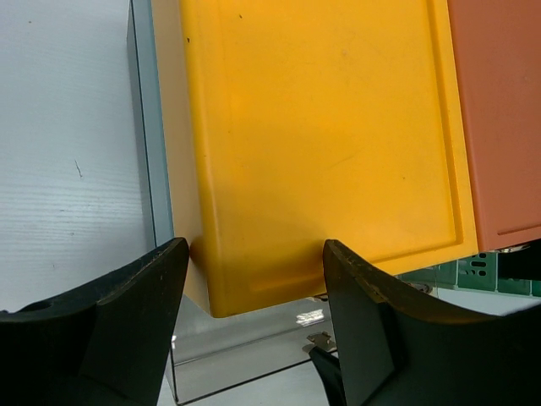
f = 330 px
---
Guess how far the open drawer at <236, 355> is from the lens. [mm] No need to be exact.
about 362 mm
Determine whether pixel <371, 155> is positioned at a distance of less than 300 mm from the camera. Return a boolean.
true
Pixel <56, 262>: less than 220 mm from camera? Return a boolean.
false
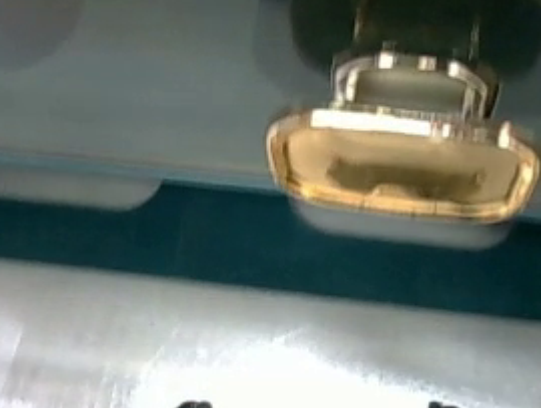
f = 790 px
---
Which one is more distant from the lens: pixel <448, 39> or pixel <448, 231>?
pixel <448, 231>
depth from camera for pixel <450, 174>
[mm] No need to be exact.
about 114 mm
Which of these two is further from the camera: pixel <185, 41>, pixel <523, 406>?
pixel <523, 406>
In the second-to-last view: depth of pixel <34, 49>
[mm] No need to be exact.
about 304 mm
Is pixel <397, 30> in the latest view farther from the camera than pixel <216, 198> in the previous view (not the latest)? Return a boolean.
false
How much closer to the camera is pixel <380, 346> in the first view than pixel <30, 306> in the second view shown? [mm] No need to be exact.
170 mm
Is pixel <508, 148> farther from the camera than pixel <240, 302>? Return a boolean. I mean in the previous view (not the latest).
true
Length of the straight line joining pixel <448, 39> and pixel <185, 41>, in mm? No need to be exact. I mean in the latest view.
about 38 mm
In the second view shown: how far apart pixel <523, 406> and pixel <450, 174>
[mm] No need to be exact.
about 127 mm
